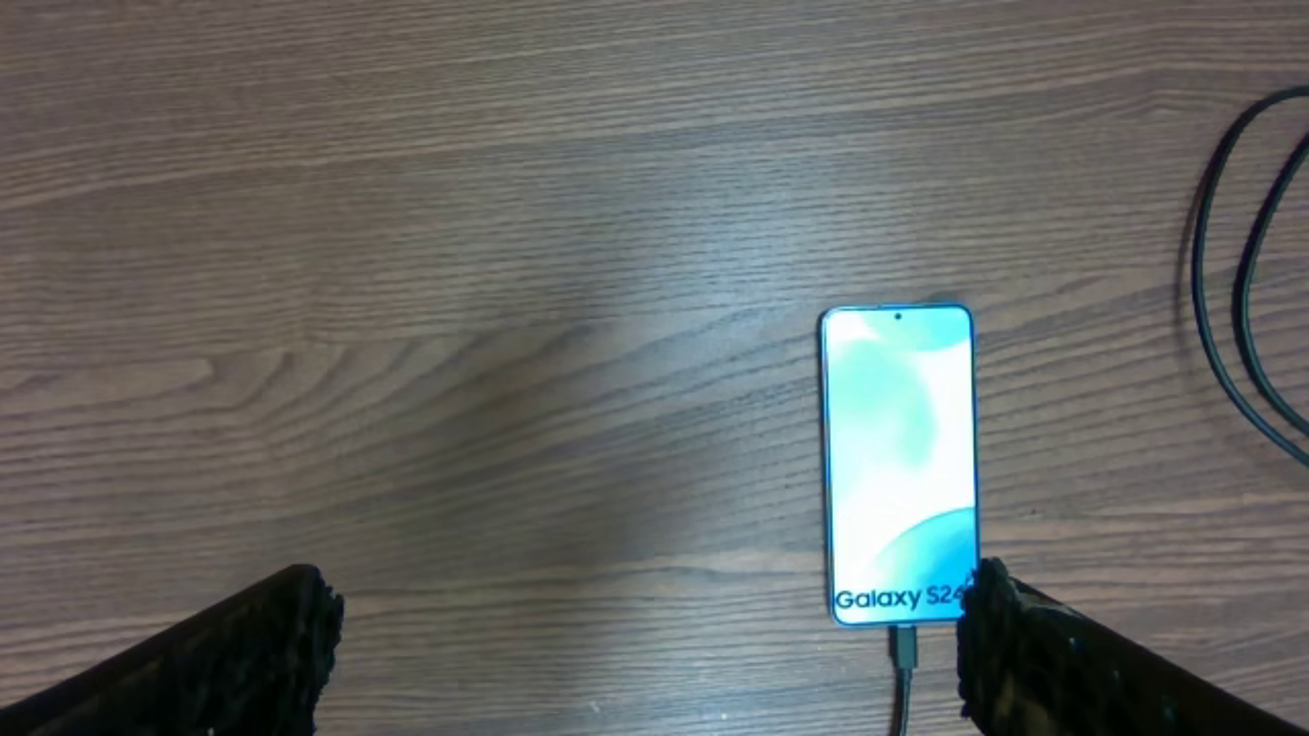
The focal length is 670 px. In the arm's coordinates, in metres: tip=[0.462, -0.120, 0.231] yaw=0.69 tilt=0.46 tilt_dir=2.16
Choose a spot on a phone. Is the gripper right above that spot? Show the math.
Phone: at (896, 348)
Going straight down, the gripper lands at: (630, 438)
Error right in the image: about 0.130 m
Error up in the image: about 0.046 m
Image right, in the arm's axes = (cos(yaw), sin(yaw)) = (cos(0.69), sin(0.69)) = (0.771, 0.637)
Image up, in the arm's axes = (-sin(yaw), cos(yaw)) = (-0.637, 0.771)
Move = error right * image right + error up * image up = 0.130 * (0.771, 0.637) + 0.046 * (-0.637, 0.771) = (0.071, 0.118) m
New position = tip + move = (0.462, -0.120) + (0.071, 0.118) = (0.533, -0.002) m
Length of the move = sqrt(0.071^2 + 0.118^2) = 0.138 m
Lined up (within 0.02 m)? 0.138 >= 0.02, so no
